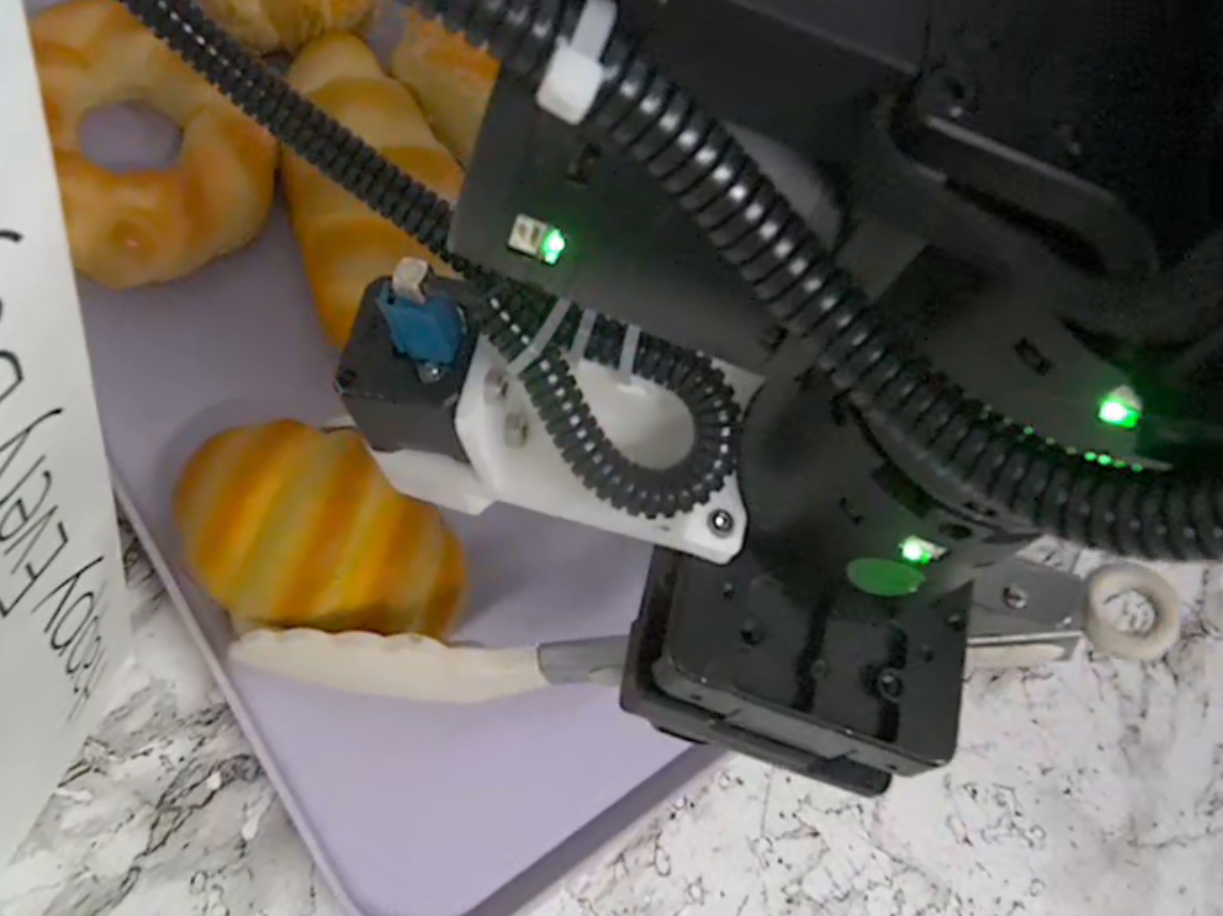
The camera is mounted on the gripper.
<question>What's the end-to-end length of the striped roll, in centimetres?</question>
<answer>8.2cm</answer>
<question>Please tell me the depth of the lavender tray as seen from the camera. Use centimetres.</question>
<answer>35.6cm</answer>
